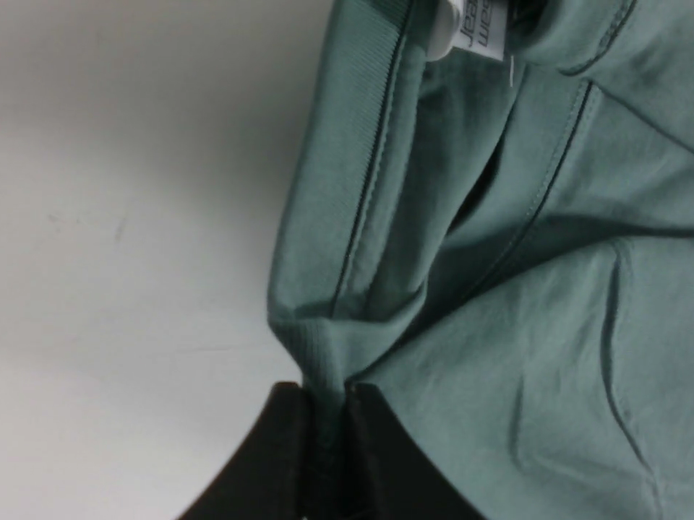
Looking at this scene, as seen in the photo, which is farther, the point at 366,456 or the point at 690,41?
the point at 690,41

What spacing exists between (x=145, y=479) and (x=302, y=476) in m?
0.10

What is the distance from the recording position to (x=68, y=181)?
147mm

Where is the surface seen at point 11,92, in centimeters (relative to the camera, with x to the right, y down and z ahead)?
(-7.2, -3.6, 13.9)

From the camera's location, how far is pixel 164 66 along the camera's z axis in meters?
0.15

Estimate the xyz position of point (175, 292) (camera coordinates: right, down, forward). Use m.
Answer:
(-0.043, 0.008, 0.162)

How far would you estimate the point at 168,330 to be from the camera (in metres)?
0.16

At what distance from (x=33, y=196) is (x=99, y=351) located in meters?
0.04

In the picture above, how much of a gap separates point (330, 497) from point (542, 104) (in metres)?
0.11

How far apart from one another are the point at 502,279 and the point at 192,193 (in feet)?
0.28

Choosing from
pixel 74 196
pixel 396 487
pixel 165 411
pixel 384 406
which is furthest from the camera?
pixel 165 411

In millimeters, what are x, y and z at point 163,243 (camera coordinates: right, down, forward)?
(-45, -4, 158)

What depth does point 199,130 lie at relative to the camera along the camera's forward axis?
0.15 meters

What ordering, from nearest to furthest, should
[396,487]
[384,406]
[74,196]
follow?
[396,487], [384,406], [74,196]

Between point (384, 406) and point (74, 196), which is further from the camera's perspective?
point (74, 196)

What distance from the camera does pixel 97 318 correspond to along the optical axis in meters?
0.16

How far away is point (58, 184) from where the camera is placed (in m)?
0.15

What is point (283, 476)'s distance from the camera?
0.08m

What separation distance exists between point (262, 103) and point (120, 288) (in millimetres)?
57

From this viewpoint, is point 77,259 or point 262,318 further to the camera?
point 262,318

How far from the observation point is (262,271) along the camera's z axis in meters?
0.17

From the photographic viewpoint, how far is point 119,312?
0.519ft

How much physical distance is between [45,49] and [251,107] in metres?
0.05
